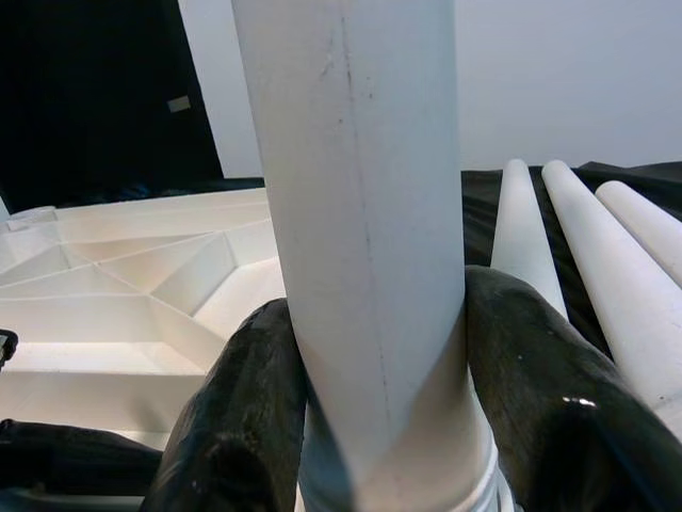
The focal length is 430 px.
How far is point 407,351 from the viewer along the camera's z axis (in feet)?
0.249

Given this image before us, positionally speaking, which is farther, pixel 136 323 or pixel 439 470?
pixel 136 323

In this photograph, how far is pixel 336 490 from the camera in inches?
3.32

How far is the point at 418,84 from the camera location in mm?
65

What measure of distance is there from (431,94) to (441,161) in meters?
0.011

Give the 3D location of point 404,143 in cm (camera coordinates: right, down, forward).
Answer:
(1.0, -1.7, 6.7)

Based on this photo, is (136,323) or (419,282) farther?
(136,323)

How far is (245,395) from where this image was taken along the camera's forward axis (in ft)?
0.203

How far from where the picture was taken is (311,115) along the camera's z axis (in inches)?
2.53

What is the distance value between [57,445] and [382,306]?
0.128m

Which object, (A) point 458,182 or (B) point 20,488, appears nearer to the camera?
(A) point 458,182

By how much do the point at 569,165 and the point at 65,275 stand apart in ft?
1.829

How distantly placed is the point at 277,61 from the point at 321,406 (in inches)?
2.38

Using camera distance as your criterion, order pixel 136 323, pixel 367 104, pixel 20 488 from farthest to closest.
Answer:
pixel 136 323 > pixel 20 488 > pixel 367 104

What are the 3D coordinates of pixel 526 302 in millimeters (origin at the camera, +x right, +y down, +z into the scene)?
(30, 8, 70)

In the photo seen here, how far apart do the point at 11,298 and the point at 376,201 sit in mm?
355

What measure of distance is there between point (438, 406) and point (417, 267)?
2.8 cm

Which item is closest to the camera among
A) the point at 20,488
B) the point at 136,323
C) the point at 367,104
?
the point at 367,104

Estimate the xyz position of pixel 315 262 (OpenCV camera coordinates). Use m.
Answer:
(-0.004, 0.002, 0.072)

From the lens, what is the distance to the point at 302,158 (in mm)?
67

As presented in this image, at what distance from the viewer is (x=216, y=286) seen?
0.369m

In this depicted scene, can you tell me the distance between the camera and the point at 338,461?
83mm

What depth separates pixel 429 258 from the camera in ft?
0.242
